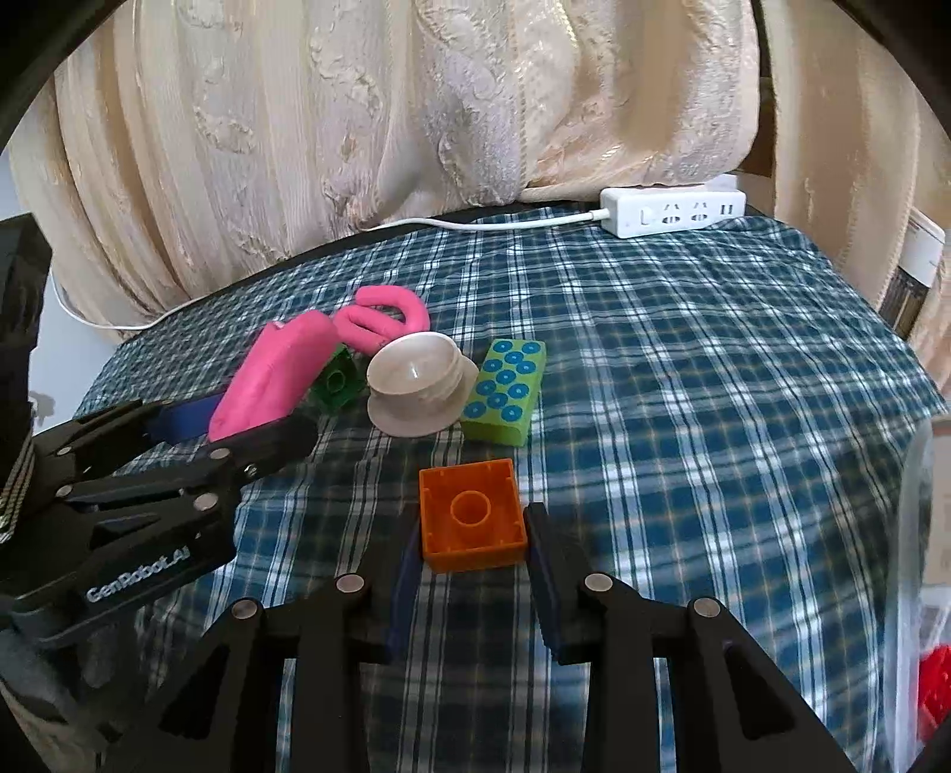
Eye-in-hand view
Is `depth(the beige lid) - depth(the orange brick at (473,515))` positive or negative?
Positive
If a robot that mixes up left and right were told to grab the one on the right in this view, which of the beige lid or the white power strip would it grab?
The beige lid
Which way should I push the orange brick at (473,515) to get it farther from the white power strip: right or left, from the camera's view?
Left
